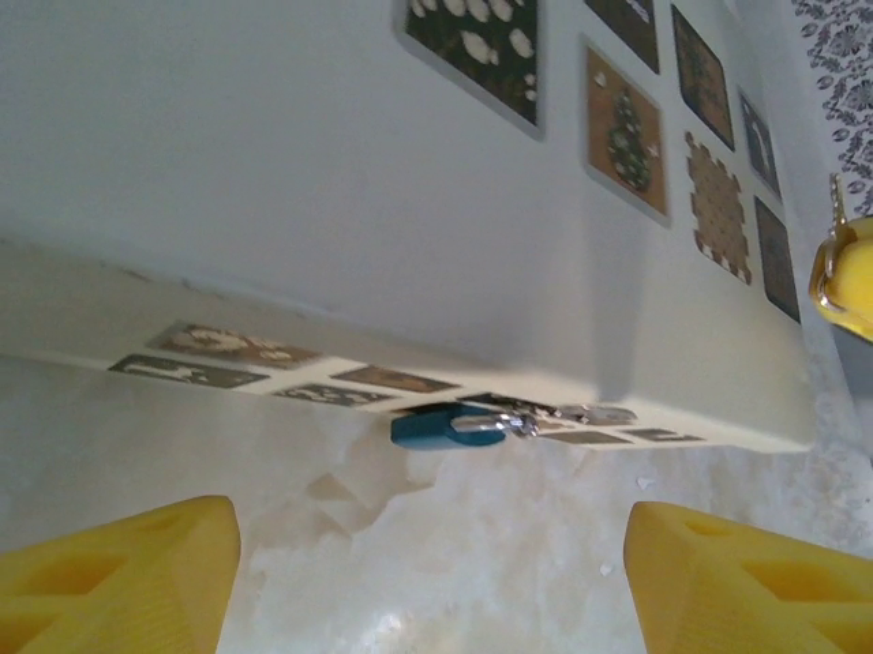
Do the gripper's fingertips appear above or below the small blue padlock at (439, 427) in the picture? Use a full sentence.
The gripper's fingertips appear below the small blue padlock at (439, 427) in the picture.
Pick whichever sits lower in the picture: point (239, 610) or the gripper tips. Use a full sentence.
Point (239, 610) is lower in the picture.
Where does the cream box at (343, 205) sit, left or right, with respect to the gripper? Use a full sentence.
The cream box at (343, 205) is positioned to the gripper's left.
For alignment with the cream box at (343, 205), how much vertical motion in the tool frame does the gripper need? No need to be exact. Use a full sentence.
On the wrist cam picture, the cream box at (343, 205) is away from where the fingers aim, vertically, by 0.06 m up.
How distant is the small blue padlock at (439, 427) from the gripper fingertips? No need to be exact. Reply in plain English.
Straight-line range from the fingertips to the small blue padlock at (439, 427): 0.05 m.
